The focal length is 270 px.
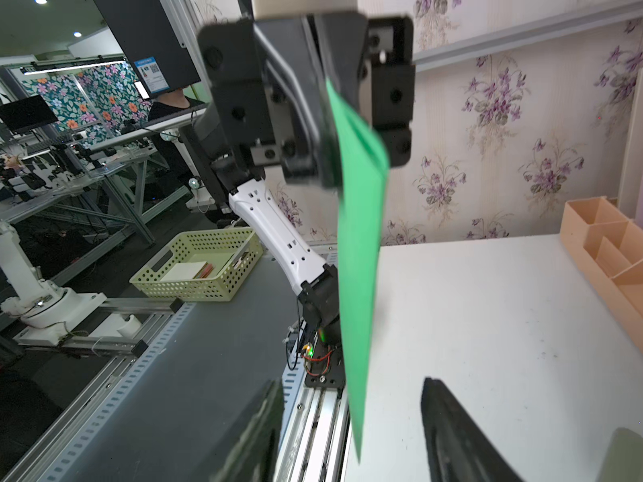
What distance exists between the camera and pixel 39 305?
2.517ft

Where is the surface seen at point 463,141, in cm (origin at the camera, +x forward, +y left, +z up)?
(57.1, -31.8, 20.6)

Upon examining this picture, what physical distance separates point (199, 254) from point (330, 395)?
2.181ft

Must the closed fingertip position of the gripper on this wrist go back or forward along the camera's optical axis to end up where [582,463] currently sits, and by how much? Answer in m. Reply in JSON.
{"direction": "forward", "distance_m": 0.194}

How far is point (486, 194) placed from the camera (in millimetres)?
617

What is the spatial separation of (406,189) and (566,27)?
0.383 meters

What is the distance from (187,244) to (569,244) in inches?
40.09

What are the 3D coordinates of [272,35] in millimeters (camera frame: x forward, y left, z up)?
(105, 18, 73)

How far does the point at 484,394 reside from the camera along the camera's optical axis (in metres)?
0.378

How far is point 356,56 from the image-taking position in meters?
0.092

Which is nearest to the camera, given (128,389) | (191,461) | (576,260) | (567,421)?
(567,421)

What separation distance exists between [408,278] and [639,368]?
1.219ft

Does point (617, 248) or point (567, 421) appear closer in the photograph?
point (567, 421)

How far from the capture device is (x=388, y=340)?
1.634ft

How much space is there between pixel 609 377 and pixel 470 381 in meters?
0.183

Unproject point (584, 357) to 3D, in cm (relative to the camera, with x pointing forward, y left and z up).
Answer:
(36.8, -39.3, -16.3)

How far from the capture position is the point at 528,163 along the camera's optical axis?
1.824 ft

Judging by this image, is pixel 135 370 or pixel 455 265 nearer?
pixel 455 265

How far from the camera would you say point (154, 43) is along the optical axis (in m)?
0.681

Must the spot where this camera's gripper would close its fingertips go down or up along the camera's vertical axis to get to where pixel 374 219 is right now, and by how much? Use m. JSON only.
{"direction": "up", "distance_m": 0.054}

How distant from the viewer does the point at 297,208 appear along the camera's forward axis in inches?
31.16

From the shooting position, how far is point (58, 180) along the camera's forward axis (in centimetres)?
278.4

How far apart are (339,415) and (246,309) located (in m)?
0.343

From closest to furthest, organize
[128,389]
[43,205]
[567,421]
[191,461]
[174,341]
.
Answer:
[567,421]
[191,461]
[128,389]
[174,341]
[43,205]

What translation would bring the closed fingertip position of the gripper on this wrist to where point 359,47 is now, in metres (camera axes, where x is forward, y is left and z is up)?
(0.000, -0.004, 0.115)

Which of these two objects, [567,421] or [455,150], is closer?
[567,421]

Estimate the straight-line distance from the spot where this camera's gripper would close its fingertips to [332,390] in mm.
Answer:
403
